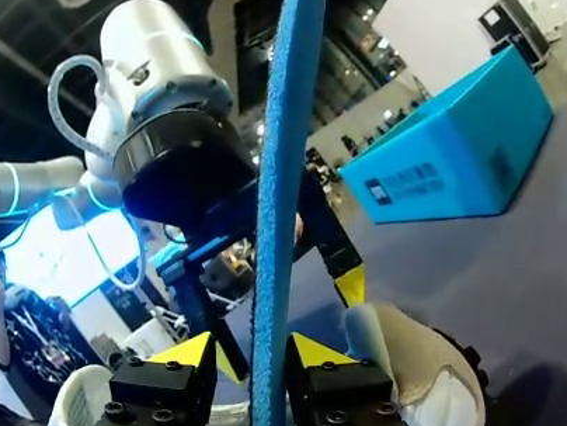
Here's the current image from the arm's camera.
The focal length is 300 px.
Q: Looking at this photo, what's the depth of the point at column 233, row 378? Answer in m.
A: 0.17 meters.
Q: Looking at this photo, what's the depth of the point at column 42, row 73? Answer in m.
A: 3.96 meters.
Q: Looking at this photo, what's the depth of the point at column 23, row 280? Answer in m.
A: 1.30 meters.
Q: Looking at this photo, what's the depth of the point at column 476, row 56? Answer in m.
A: 4.03 meters.
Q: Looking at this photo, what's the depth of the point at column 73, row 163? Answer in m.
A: 0.53 meters.
